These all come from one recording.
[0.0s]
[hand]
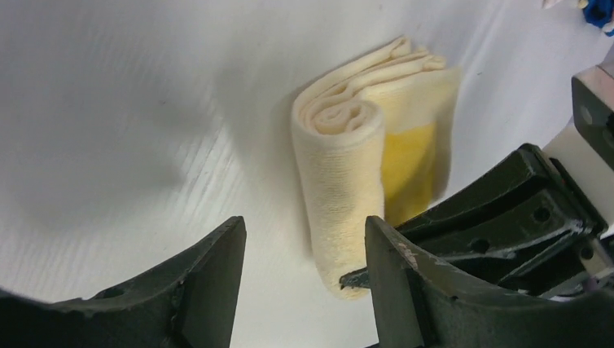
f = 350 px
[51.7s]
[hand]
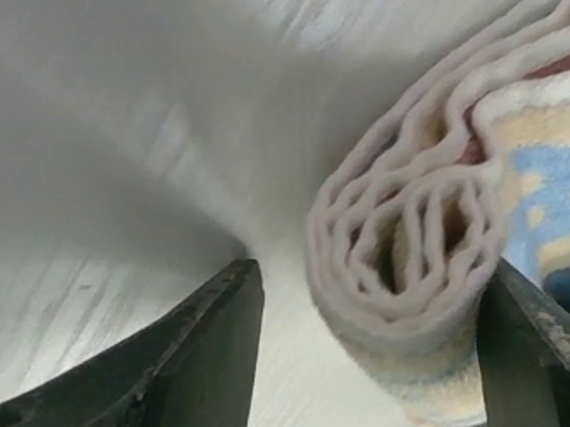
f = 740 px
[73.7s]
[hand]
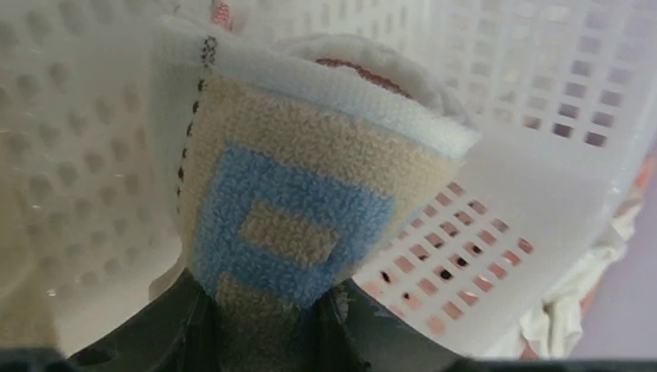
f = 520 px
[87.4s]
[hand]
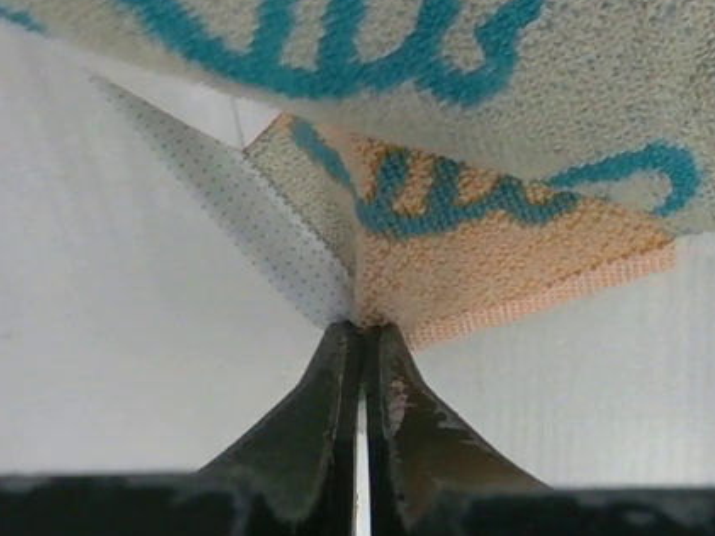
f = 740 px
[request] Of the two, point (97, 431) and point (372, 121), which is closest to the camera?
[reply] point (372, 121)
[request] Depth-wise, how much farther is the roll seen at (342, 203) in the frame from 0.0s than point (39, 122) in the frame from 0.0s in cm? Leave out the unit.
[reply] 6.6
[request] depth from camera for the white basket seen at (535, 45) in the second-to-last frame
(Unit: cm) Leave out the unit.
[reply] 22.6
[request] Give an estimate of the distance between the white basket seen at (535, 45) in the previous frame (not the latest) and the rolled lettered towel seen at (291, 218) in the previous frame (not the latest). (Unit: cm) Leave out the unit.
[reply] 17.6
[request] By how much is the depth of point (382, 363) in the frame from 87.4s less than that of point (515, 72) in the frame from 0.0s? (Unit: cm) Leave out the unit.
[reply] 25.9
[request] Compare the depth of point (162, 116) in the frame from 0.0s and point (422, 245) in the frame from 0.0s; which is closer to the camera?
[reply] point (162, 116) in the frame from 0.0s
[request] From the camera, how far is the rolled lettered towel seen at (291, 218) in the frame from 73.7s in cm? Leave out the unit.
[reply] 9.2
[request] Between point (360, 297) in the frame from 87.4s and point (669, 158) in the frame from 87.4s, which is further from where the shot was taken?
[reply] point (360, 297) in the frame from 87.4s
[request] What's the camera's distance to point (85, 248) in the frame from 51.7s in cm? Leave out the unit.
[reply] 13.3
